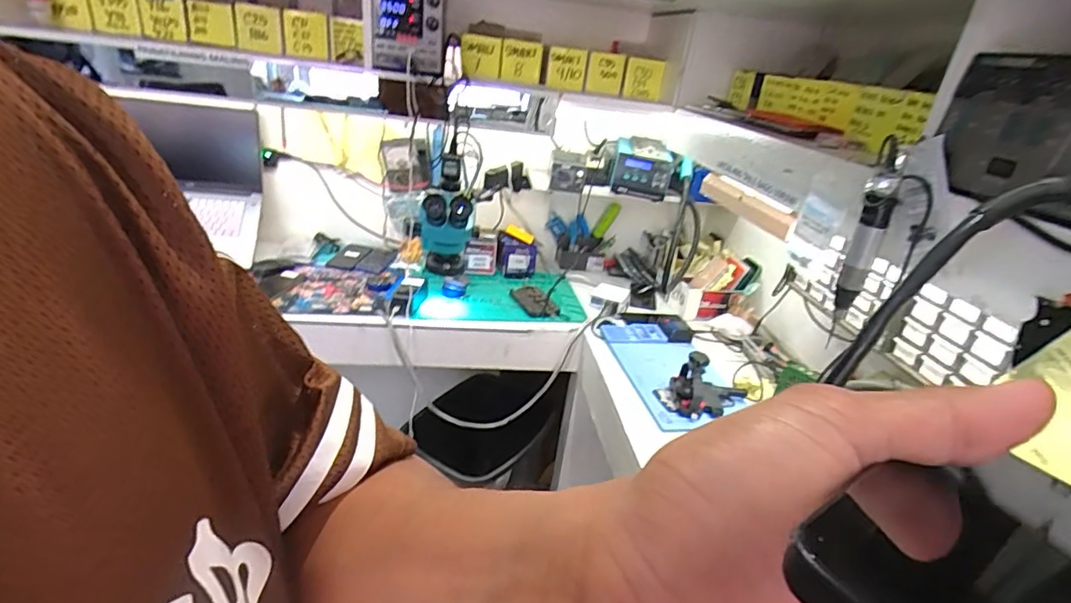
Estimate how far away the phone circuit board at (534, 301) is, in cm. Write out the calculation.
Opposite edges: (510, 292), (559, 314)
Physical size ≈ 14.3 cm
Size in the image = √((559 − 510)² + (314 − 292)²) = 54 px
Focal length ≈ 540 px
Distance = focal length × physical size ÷ size in the image = 540 × 14.3 ÷ 54 = 143.0 cm
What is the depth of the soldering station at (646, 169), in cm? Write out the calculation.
Opposite edges: (614, 159), (673, 171)
Physical size ≈ 16.5 cm
Size in the image = √((673 − 614)² + (171 − 159)²) = 60 px
Distance = focal length × physical size ÷ size in the image = 540 × 16.5 ÷ 60 = 148.5 cm
